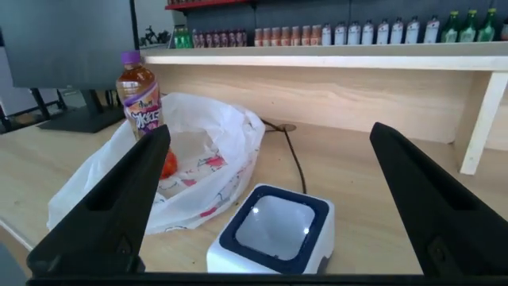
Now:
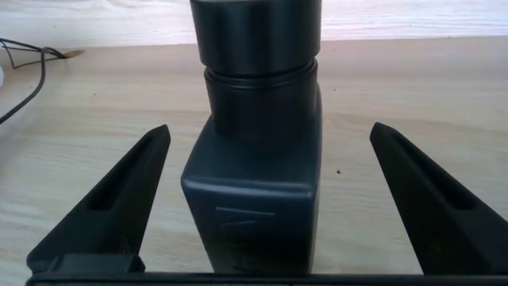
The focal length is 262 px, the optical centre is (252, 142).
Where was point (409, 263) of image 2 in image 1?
out of view
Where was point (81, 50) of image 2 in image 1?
[291, 124]
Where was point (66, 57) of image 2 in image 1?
[282, 130]
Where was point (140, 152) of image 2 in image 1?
on the gripper
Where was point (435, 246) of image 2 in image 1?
on the gripper
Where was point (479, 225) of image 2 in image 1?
on the gripper
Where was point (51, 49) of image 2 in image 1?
[264, 119]
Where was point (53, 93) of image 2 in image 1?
[310, 171]
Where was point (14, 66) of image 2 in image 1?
hidden
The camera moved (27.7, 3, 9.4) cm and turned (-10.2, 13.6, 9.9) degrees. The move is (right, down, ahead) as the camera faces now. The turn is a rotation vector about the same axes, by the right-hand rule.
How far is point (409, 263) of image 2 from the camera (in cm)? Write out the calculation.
Same point in image 1: out of view, so can't triangulate
Estimated depth ~ 14.5 cm
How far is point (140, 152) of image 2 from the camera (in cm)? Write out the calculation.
Same point in image 1: it moves with the camera, so can't triangulate
Estimated depth ~ 10.0 cm
